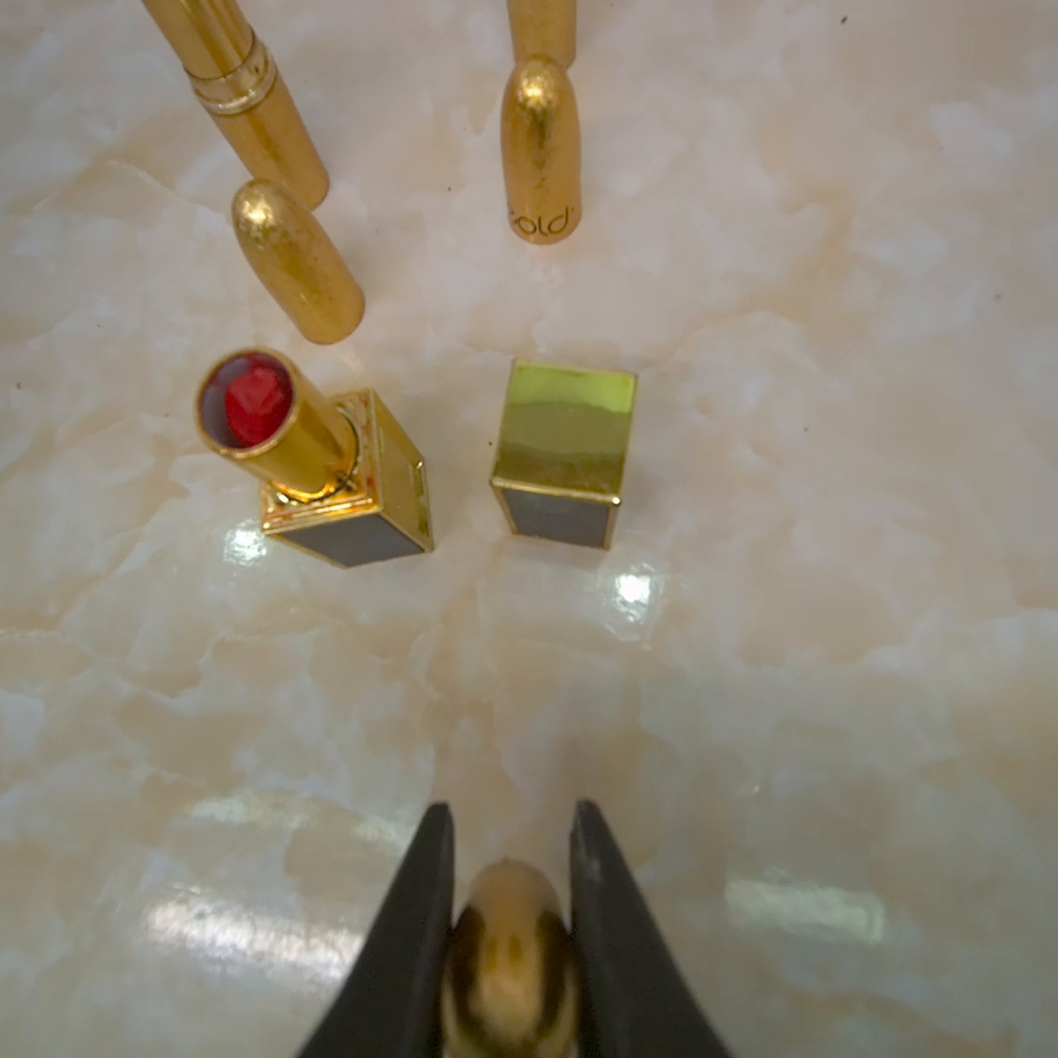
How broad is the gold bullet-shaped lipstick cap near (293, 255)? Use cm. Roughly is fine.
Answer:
2 centimeters
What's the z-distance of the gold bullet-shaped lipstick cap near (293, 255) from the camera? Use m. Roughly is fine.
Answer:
0.13 meters
